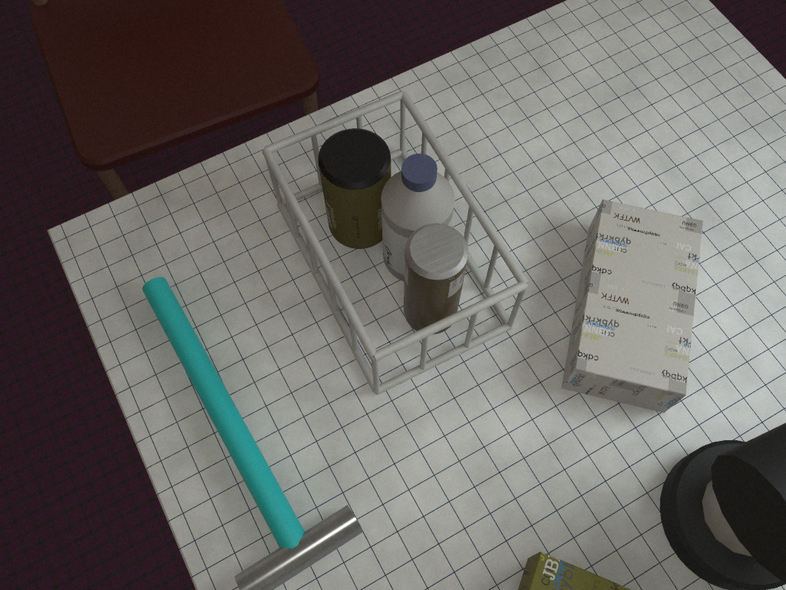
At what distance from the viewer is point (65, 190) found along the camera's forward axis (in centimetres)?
175.6

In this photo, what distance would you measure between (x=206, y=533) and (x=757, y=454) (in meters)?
0.45

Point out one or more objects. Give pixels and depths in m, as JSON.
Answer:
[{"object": "bottle", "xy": [412, 207], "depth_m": 0.641}]

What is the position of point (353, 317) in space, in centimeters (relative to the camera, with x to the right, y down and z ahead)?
(-3.3, 1.9, 62.5)

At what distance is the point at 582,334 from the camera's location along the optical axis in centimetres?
66.6

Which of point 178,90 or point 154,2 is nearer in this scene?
point 178,90

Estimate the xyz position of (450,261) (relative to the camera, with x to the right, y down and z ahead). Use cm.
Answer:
(4.8, -2.8, 61.3)

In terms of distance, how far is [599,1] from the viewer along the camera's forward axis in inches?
35.68

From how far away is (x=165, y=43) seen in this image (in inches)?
52.85

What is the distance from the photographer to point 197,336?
2.348 feet

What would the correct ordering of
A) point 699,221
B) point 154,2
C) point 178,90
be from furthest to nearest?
point 154,2 → point 178,90 → point 699,221

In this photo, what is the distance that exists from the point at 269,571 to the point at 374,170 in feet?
1.16

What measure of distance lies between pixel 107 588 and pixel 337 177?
3.610 feet

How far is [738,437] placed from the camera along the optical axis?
0.69 m

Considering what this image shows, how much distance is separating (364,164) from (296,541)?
1.092 feet

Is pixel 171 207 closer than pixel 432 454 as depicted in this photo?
No

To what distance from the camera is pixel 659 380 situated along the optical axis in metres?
0.65

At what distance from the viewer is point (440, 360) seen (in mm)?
710
